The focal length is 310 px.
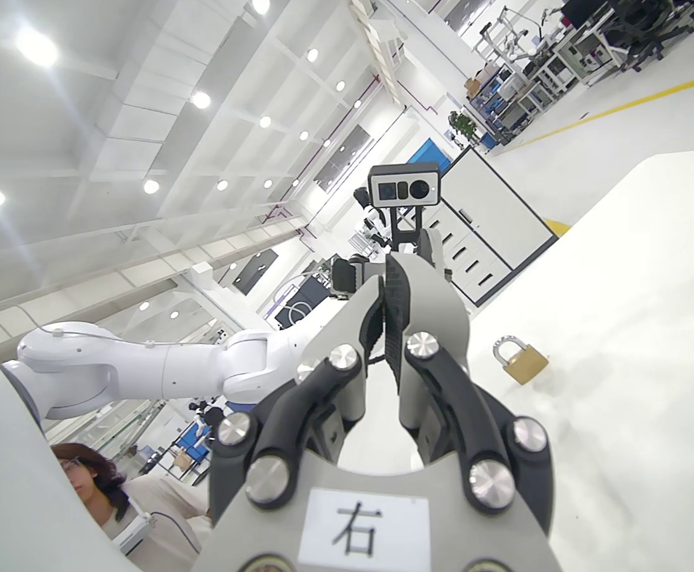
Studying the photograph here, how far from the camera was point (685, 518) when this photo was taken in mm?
149

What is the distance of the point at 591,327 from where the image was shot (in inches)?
12.51

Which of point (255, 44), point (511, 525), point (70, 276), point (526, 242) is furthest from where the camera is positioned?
point (70, 276)

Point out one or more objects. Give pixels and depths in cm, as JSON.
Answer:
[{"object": "brass lock", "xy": [520, 360], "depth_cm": 34.9}]

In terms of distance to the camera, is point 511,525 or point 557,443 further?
point 557,443

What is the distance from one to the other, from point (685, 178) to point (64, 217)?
496.1cm

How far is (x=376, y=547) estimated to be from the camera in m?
0.051

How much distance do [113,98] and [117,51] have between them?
45.2cm

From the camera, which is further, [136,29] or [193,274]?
[193,274]

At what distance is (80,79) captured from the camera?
9.237 feet

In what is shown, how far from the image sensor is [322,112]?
582.8cm

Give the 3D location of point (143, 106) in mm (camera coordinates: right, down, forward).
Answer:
(-2188, -1930, 3177)

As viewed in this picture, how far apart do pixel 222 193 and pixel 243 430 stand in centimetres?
595.6

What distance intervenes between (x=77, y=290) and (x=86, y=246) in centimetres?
64.4

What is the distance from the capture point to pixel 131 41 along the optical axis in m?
2.836

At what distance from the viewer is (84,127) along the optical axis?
10.436ft

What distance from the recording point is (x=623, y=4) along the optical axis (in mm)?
2520

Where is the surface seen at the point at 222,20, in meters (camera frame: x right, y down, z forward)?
(-1.336, -2.826, 3.037)
